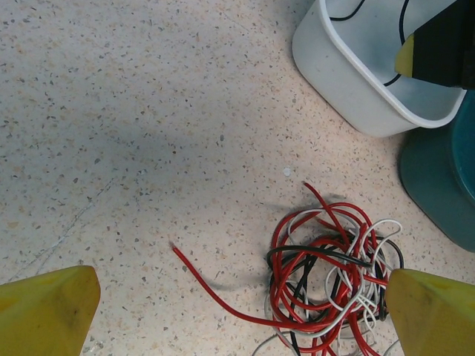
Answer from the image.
Is the teal bin at x=438, y=156 on the left-hand side of the gripper?
(1) No (2) Yes
1
In the frame, is the white bin at x=345, y=58 left or right of the gripper jaws?
(1) left (2) right
2
On screen, must the white bin at x=345, y=58 move down or up to reach the teal bin at x=438, y=156?
(1) down (2) up
1
